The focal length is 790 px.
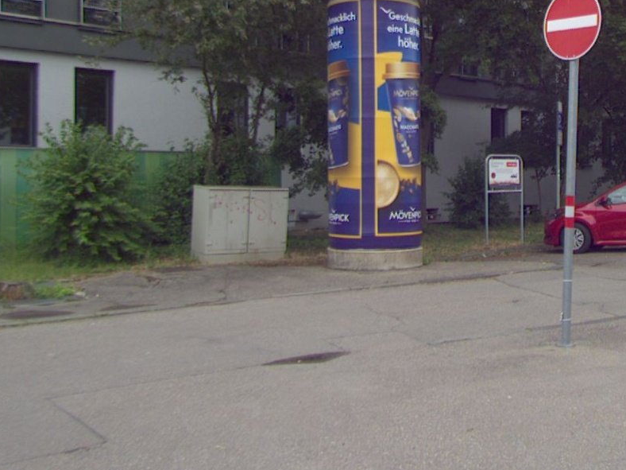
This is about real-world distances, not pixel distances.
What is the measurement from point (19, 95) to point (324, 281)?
13.6 meters

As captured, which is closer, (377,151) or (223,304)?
(223,304)

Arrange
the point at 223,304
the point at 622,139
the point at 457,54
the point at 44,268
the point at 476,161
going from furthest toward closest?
the point at 622,139 > the point at 476,161 > the point at 457,54 > the point at 44,268 > the point at 223,304

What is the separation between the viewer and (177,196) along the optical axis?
14383 millimetres

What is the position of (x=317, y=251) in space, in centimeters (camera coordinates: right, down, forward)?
(12, 27, 1411)

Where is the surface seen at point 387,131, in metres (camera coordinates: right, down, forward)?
(1.07, -1.42, 11.31)

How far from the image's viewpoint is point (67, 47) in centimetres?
1682

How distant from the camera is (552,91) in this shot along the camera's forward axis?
66.3 ft

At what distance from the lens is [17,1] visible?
16.7 meters

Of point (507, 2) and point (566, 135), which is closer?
point (507, 2)

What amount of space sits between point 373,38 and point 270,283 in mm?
3669

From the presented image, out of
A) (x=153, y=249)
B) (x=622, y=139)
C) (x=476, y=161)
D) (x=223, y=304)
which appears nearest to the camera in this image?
(x=223, y=304)

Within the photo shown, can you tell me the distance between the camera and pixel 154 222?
1333cm

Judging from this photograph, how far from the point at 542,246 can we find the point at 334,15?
771 cm

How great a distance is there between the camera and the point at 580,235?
14.9 metres

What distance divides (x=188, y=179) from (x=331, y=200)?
3.63m

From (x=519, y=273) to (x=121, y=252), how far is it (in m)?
6.16

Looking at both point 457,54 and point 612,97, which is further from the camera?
point 612,97

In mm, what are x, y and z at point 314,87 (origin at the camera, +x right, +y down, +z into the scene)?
(51, -2736, 15348)

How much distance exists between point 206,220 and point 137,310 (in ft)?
12.5

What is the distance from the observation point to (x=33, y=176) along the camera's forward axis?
1238 cm

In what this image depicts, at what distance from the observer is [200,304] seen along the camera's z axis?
934cm

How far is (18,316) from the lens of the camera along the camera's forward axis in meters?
9.89
